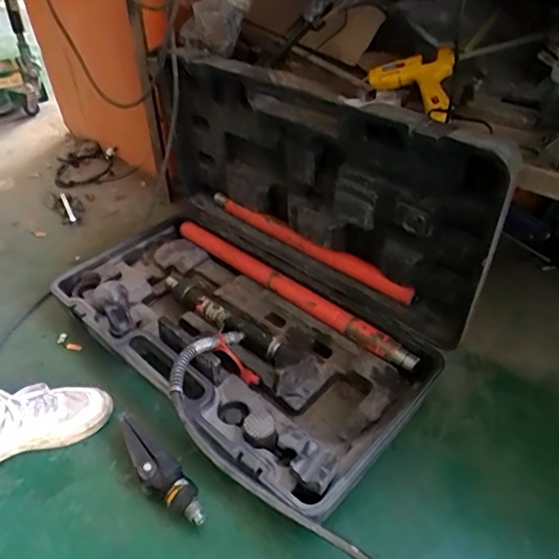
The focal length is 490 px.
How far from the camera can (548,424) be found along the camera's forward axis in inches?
33.14

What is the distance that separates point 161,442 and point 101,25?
124.5 cm

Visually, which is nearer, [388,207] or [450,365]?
[388,207]

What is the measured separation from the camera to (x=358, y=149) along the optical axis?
2.681ft

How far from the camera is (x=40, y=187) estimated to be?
149.3cm

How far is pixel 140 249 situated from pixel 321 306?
48.7 centimetres

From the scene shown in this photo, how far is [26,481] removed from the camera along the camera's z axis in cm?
79.9

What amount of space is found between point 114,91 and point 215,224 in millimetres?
658

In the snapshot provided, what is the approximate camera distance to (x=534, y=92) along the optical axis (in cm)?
84.6

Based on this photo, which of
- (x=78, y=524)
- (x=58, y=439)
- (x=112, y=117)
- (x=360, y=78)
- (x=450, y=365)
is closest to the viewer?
(x=78, y=524)

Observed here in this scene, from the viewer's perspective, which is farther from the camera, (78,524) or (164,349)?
(164,349)

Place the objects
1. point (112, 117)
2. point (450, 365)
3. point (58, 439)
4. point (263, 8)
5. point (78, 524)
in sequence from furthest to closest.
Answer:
point (112, 117), point (263, 8), point (450, 365), point (58, 439), point (78, 524)

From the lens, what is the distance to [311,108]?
0.84m

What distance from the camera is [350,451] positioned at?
2.471ft

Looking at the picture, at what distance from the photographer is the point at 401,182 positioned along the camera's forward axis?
0.79 metres

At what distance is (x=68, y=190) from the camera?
1486mm

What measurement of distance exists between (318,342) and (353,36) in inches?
27.49

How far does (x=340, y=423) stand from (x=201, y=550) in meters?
0.29

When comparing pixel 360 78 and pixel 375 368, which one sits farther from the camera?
pixel 360 78

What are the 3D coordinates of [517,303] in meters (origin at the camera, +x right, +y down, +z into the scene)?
(0.492, 0.051, 1.020)

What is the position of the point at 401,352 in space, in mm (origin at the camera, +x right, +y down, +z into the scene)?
(217, 131, 884)

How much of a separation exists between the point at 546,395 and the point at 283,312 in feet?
1.66

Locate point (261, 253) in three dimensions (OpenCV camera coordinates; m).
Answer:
(-0.041, -0.060, 1.122)
